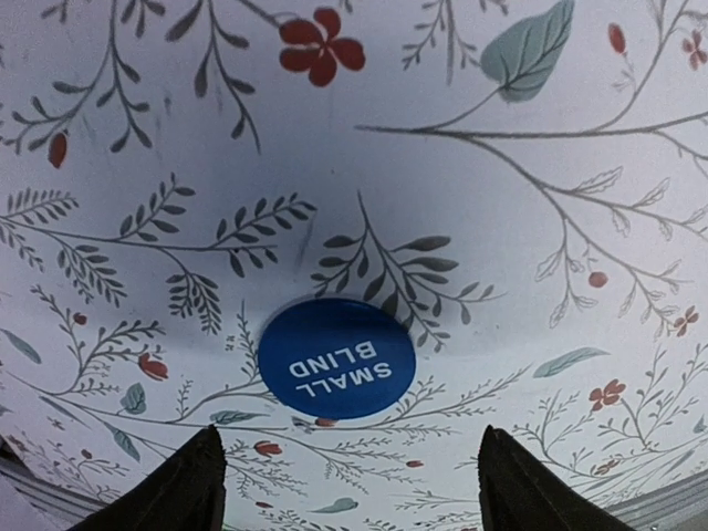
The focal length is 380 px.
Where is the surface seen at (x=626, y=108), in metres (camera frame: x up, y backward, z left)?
(0.041, -0.077, -0.075)

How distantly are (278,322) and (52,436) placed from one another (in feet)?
0.578

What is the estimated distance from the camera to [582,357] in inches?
4.58

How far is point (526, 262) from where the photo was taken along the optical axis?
99 mm

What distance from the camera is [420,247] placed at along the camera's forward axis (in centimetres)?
9.7

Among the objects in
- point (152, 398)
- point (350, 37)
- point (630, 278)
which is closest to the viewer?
point (350, 37)

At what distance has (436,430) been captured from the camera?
0.434 ft

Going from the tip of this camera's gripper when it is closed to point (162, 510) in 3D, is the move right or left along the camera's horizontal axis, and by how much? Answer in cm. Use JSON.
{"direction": "left", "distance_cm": 3.8}

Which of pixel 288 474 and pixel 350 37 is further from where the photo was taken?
pixel 288 474

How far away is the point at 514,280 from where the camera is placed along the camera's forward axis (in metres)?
0.102

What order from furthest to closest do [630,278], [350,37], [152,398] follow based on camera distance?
[152,398] > [630,278] > [350,37]

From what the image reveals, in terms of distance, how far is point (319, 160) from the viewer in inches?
3.43

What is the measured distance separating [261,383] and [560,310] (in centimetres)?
10.1

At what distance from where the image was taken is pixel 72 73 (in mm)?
74

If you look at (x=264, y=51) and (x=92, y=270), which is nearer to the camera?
(x=264, y=51)

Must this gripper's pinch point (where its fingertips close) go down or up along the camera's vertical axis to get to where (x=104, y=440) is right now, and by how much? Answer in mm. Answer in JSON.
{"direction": "down", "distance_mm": 39}

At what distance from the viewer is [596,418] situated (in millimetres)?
134

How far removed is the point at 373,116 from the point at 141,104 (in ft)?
0.192

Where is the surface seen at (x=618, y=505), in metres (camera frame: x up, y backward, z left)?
(-0.182, -0.189, -0.200)

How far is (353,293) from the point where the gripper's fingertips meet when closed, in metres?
0.044

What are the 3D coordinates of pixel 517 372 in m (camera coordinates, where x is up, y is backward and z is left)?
(-0.039, -0.118, -0.058)

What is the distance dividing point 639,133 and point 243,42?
106mm

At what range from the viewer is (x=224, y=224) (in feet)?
0.311

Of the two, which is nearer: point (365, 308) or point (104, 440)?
point (365, 308)

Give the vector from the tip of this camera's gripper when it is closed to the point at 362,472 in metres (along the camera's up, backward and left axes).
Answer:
(-0.041, -0.053, -0.005)

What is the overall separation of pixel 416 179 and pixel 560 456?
15.4 centimetres

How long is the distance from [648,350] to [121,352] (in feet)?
0.667
